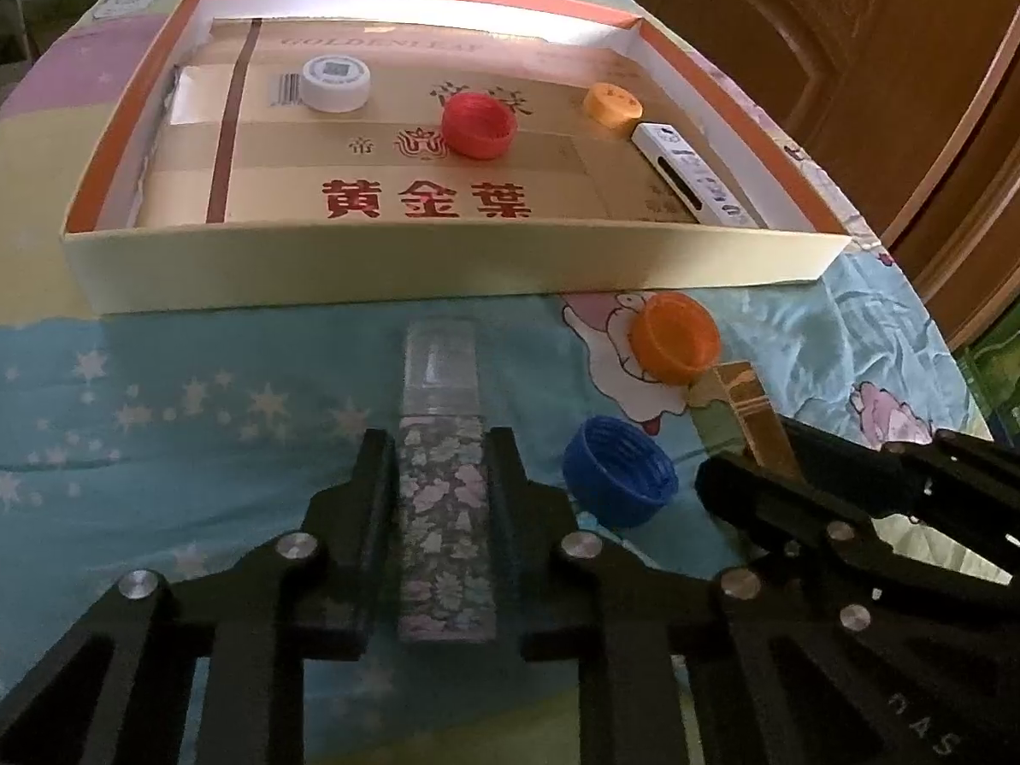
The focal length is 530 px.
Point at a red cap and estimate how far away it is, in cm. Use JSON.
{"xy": [478, 122], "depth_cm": 20.0}
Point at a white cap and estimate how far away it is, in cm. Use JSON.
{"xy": [335, 84], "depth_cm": 19.7}
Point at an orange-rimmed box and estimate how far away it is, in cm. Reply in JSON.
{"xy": [216, 191], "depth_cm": 17.0}
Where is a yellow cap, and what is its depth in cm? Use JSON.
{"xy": [610, 103], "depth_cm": 23.7}
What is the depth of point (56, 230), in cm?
14.7
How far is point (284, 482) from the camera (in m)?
0.12
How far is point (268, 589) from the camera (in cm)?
6.8
